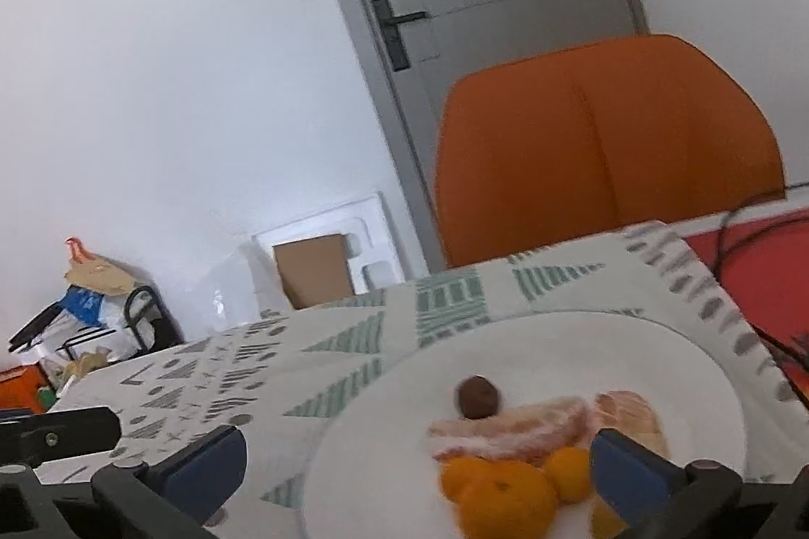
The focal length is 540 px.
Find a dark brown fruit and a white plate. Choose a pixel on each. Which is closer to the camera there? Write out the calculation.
Dark brown fruit: at (477, 400), depth: about 29.2 cm
White plate: at (377, 517), depth: about 24.5 cm
Comparison: 24.5 < 29.2
Closer: white plate
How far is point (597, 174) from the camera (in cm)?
69.1
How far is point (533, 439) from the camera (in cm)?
24.9
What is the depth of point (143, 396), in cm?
47.1
